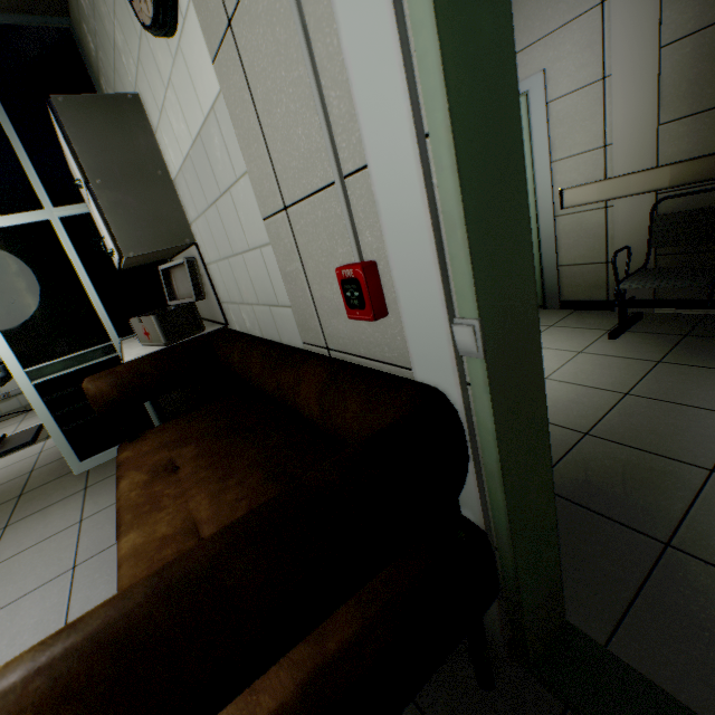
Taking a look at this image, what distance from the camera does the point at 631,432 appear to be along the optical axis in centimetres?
186

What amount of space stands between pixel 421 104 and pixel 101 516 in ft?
9.68

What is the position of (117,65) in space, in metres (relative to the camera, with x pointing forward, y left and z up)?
(2.12, 1.42, 1.73)

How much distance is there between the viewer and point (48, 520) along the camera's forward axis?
252cm

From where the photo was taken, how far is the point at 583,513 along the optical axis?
1.50m

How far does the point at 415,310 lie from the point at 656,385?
86.7 inches

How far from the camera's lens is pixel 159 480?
1543 millimetres

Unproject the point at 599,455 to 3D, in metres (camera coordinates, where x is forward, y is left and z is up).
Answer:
(1.78, -1.20, -0.49)

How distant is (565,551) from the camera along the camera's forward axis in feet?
4.49

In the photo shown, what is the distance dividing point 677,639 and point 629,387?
1.55 m

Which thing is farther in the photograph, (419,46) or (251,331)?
(251,331)

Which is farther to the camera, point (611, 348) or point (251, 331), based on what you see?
point (611, 348)

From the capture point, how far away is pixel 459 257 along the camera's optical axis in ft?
2.20

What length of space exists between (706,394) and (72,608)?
3.48 meters

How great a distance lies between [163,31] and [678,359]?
3257 millimetres

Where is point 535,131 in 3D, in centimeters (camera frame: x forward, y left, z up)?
(334, -167, 212)

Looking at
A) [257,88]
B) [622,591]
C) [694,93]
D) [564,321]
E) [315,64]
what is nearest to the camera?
[315,64]

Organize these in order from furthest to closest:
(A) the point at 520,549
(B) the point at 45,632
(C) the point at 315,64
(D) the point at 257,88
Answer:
(B) the point at 45,632 → (D) the point at 257,88 → (A) the point at 520,549 → (C) the point at 315,64

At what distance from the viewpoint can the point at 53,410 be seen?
2945 mm

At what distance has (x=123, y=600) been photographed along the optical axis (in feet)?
1.51

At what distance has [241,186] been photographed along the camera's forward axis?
135cm

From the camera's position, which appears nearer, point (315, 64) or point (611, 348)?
point (315, 64)

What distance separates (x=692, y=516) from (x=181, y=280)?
9.93ft
